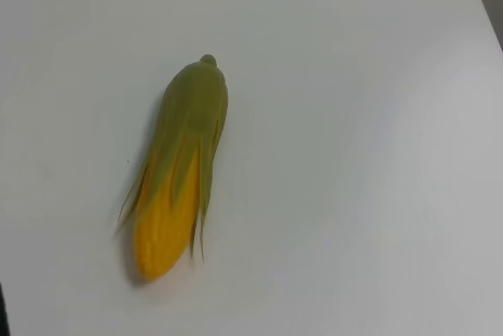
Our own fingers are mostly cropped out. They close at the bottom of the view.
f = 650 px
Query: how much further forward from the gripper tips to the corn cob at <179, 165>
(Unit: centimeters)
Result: ~28.9 centimeters.
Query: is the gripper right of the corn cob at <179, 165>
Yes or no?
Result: Yes.
